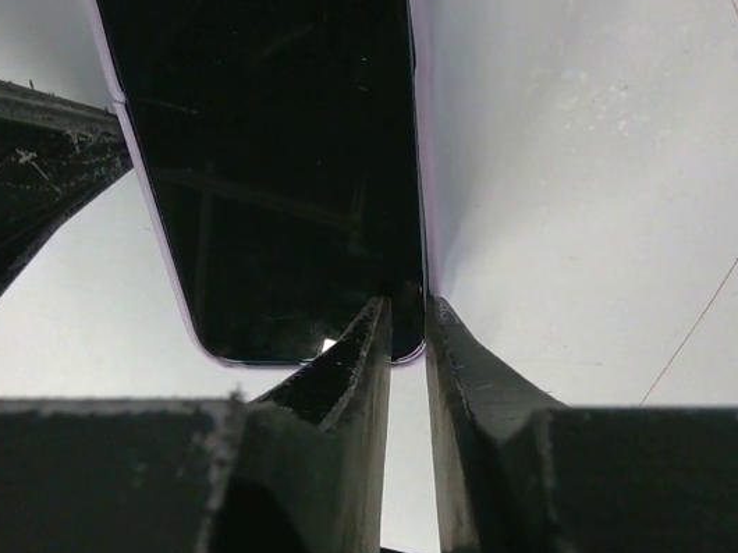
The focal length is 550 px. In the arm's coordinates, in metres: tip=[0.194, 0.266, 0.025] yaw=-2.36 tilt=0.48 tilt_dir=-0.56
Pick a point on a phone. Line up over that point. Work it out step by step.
Phone: at (255, 28)
Where the gripper would land: (405, 288)
Gap right in the image ≈ -0.034 m
Gap up in the image ≈ 0.070 m
Image right, in the arm's axes = (cos(yaw), sin(yaw)) = (cos(-2.36), sin(-2.36)) = (-0.710, -0.704)
Image up, in the arm's axes = (-sin(yaw), cos(yaw)) = (0.704, -0.710)
Move = gap right * image right + gap up * image up = -0.034 * (-0.710, -0.704) + 0.070 * (0.704, -0.710) = (0.073, -0.026) m
Goal = tip + move = (0.194, 0.266) + (0.073, -0.026) = (0.267, 0.240) m
Length of the move = sqrt(0.073^2 + (-0.026)^2) = 0.077 m
Already lined up (within 0.02 m)? 0.077 >= 0.02, so no
